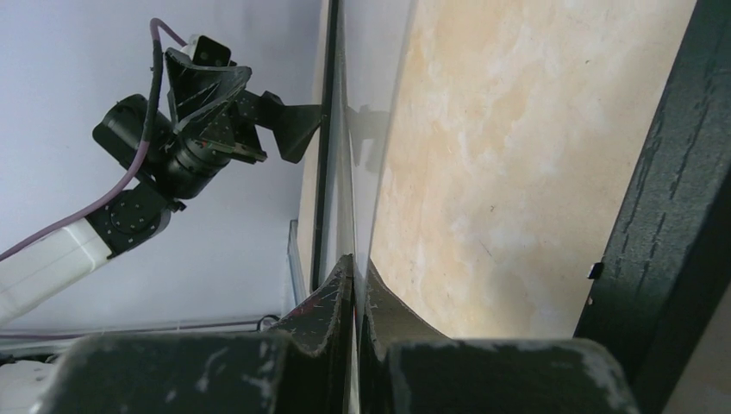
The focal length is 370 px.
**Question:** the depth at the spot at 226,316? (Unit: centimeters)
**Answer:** Its depth is about 82.4 cm.

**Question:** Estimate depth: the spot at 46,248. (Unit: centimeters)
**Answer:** 37.6 cm from the camera.

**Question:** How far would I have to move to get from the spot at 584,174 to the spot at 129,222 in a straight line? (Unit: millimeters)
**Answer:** Just about 434 mm.

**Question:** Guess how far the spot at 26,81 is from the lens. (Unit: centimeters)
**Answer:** Around 45.7 cm.

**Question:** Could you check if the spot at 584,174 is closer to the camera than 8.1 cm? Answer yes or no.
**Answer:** no

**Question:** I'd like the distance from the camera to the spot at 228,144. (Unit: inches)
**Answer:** I'd say 14.2 in.

